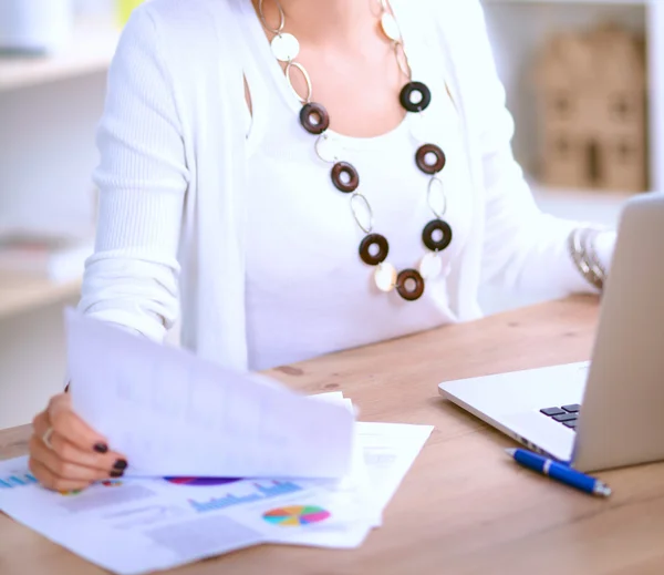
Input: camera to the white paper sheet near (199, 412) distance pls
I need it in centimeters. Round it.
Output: 161 cm
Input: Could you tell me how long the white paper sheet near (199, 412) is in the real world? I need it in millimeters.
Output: 264 mm
